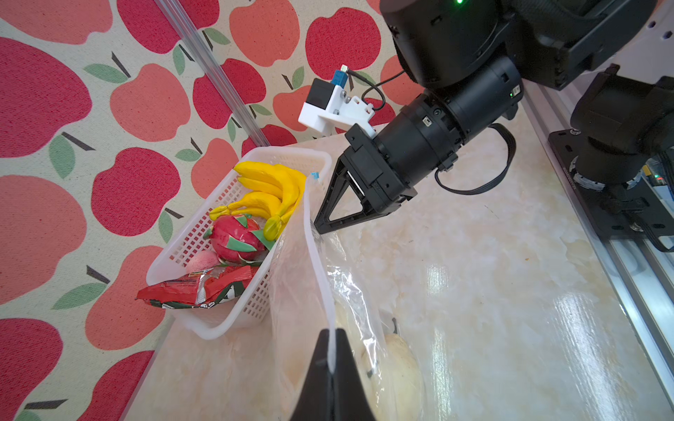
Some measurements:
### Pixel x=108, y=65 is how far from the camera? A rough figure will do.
~0.47 m

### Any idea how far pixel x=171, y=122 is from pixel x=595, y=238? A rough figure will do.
~0.82 m

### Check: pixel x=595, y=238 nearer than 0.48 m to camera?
yep

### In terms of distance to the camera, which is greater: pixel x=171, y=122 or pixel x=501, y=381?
pixel x=171, y=122

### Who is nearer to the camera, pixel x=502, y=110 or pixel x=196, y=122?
pixel x=502, y=110

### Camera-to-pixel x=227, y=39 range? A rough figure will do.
~0.62 m

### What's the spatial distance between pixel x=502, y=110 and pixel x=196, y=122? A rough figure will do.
~0.70 m

